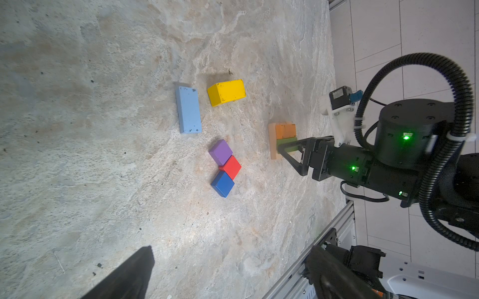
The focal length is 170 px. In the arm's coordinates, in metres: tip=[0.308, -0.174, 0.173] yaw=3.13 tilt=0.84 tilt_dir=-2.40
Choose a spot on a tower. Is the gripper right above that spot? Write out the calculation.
Tower: at (284, 130)
Spot straight below the gripper: (151, 208)
Offset right in the picture ≈ 0.261 m
Offset up in the picture ≈ 0.128 m
Picture right, in the arm's axes = (cos(yaw), sin(yaw)) = (cos(3.13), sin(3.13)) = (-1.000, 0.012)
Picture up, in the arm's axes = (-sin(yaw), cos(yaw)) = (-0.012, -1.000)
Move = offset right × picture right + offset up × picture up = 0.261 × (-1.000, 0.012) + 0.128 × (-0.012, -1.000) = (-0.263, -0.125) m
Goal = tip + move = (0.308, -0.174) + (-0.263, -0.125) = (0.045, -0.299) m
Length of the move = √((-0.263)² + (-0.125)²) = 0.291 m
Lined up (within 0.02 m)? 0.291 ≥ 0.02, so no
